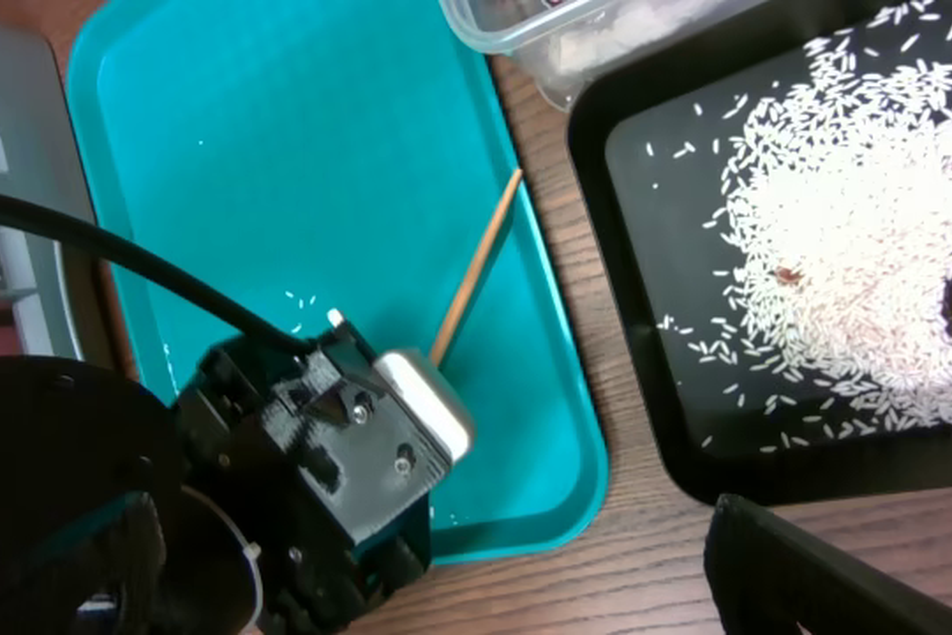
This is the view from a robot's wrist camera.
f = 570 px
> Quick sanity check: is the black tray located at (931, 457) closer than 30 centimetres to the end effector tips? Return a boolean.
true
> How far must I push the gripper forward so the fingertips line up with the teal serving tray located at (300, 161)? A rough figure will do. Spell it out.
twenty-nine centimetres
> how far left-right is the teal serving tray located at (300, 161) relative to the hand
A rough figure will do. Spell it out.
eight centimetres to the left
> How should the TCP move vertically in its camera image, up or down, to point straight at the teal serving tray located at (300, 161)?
up
